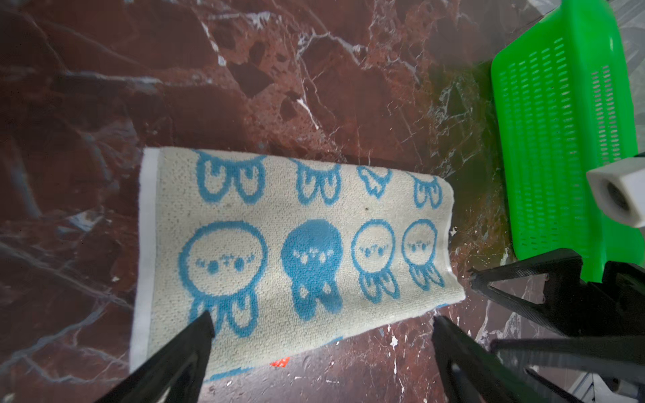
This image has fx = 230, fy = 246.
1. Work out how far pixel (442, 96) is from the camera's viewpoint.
Roughly 0.282 metres.
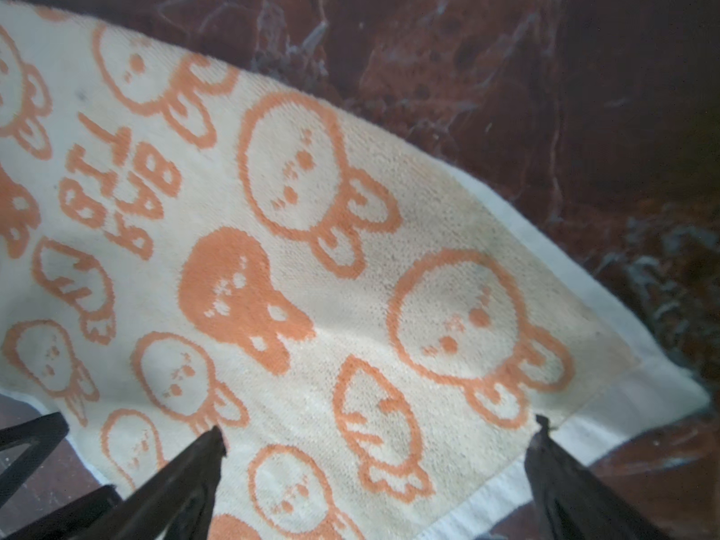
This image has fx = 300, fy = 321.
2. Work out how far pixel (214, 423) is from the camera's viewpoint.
Roughly 0.158 metres.
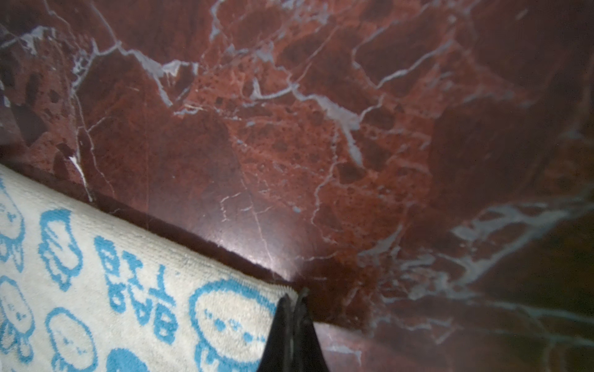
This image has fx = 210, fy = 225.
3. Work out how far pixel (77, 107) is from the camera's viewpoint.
Roughly 0.114 metres.
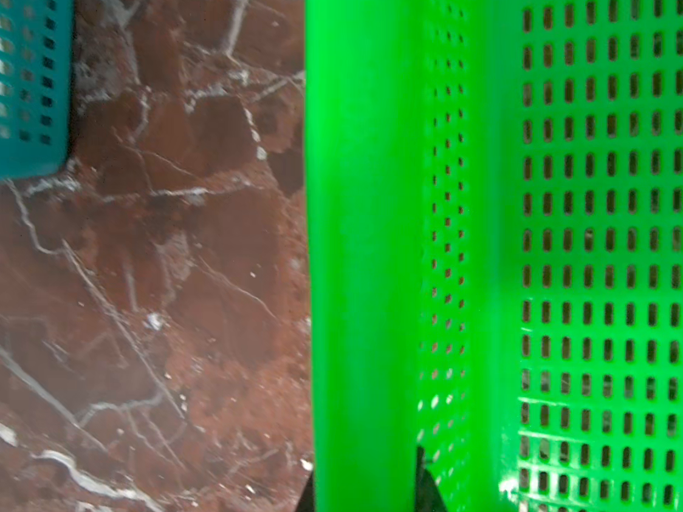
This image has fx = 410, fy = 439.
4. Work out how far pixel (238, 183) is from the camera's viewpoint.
Roughly 0.231 metres.
